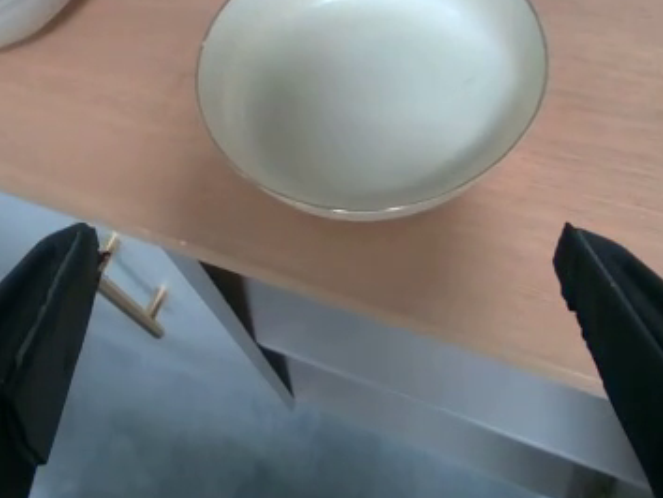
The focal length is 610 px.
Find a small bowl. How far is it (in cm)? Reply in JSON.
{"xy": [373, 60], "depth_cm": 29.6}
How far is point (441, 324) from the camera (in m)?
0.246
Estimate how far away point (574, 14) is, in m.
0.288
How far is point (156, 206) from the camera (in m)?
0.289
